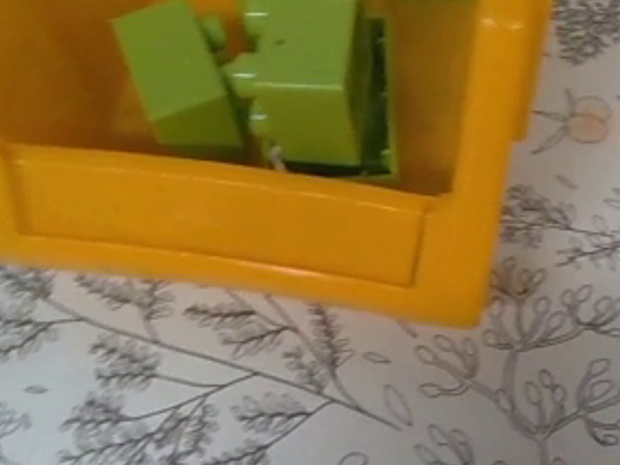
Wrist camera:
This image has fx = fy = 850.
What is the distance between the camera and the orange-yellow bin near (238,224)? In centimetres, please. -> about 18.3 cm
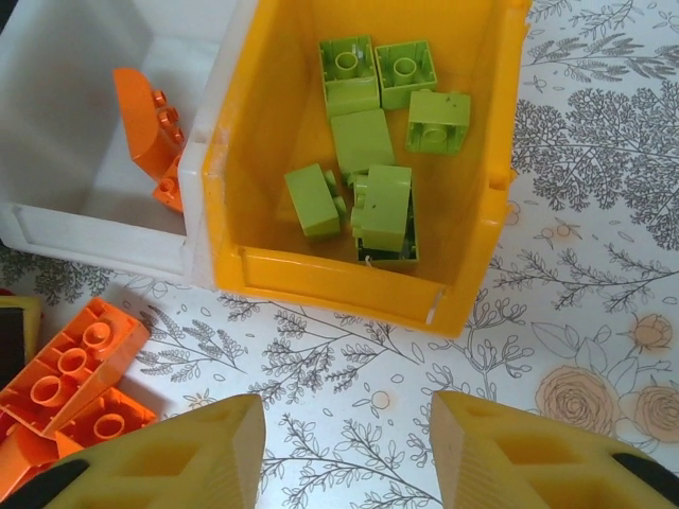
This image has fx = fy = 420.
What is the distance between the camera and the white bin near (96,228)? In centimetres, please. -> about 20.4 cm
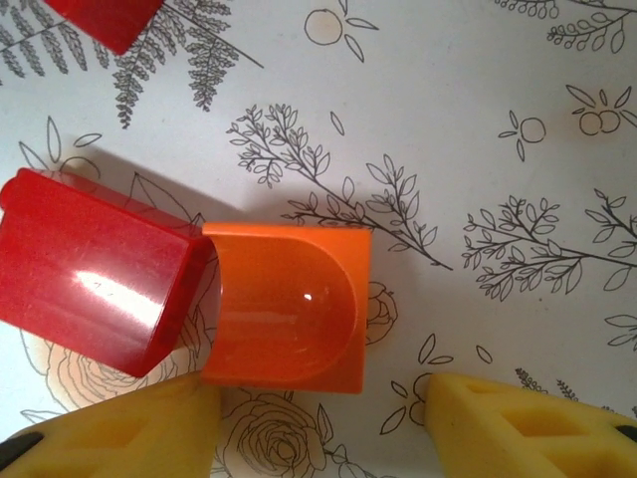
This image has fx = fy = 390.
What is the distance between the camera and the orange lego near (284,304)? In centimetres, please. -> about 7.9 cm
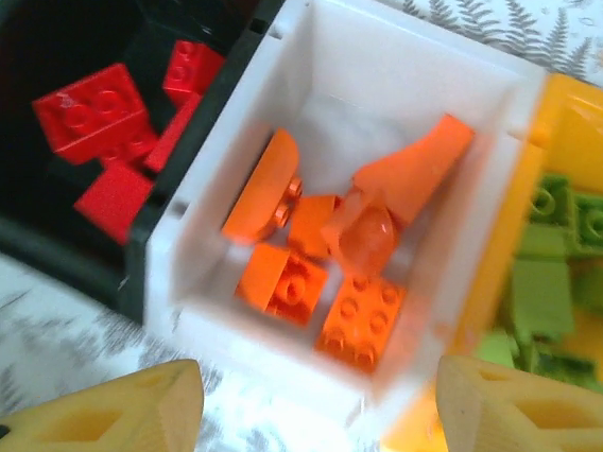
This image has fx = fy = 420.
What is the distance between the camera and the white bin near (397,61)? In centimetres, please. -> about 19.6 cm
